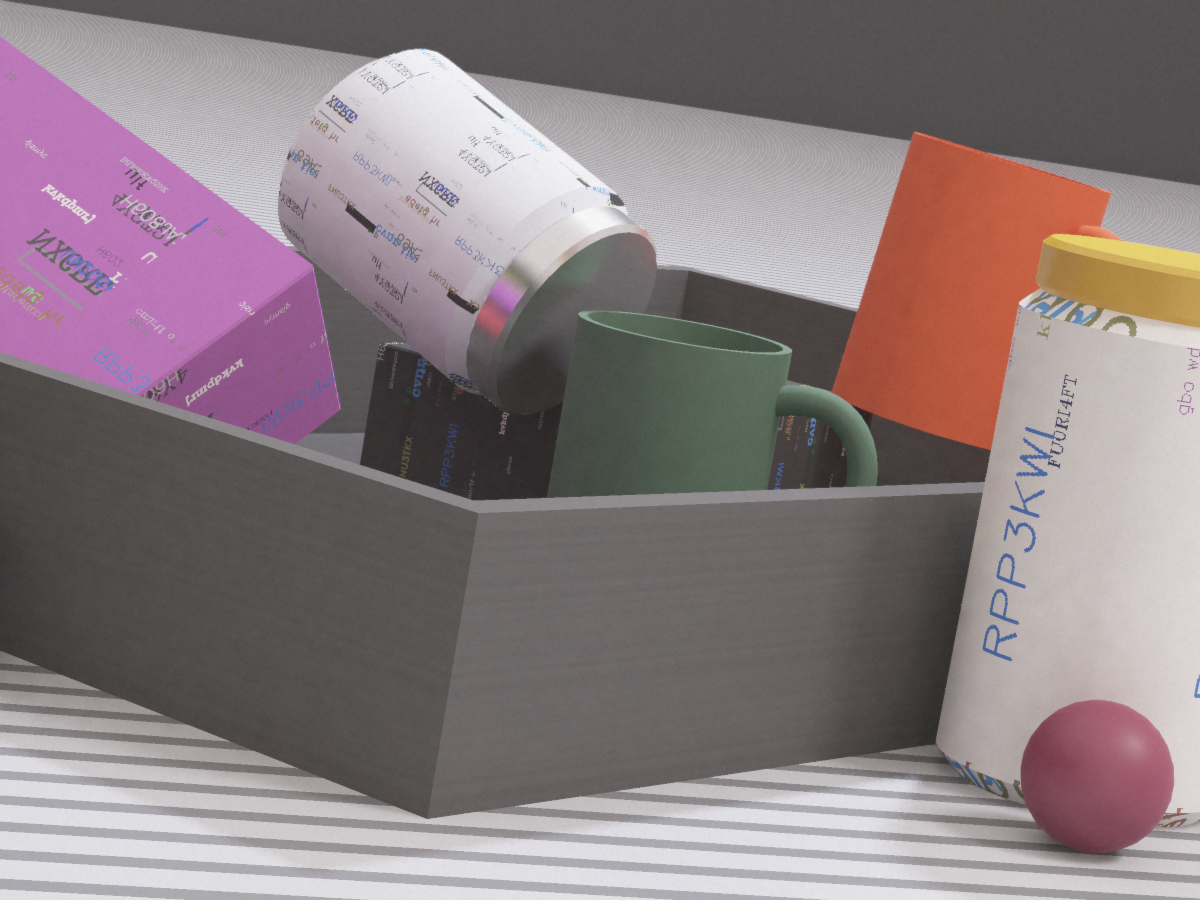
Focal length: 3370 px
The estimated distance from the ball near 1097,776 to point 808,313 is 60.5 centimeters.
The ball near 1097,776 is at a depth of 86.1 centimeters.
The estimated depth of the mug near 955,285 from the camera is 125.1 centimeters.
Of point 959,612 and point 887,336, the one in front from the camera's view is point 959,612.
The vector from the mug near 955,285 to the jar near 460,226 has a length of 21.4 centimeters.
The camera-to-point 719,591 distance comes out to 87.6 centimeters.
